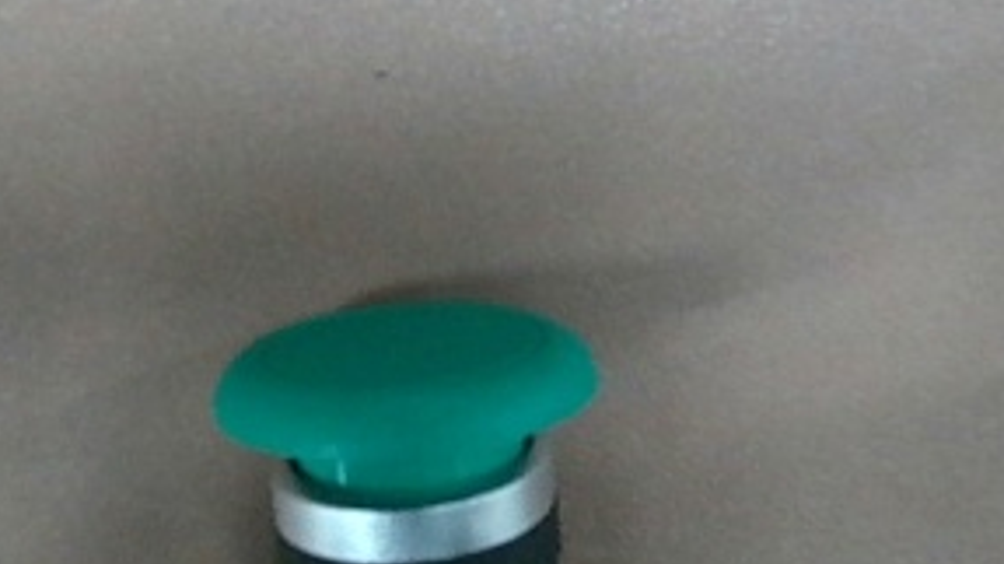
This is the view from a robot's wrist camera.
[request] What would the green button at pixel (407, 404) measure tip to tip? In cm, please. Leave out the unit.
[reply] 3.5
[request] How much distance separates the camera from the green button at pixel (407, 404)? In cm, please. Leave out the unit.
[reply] 12.5
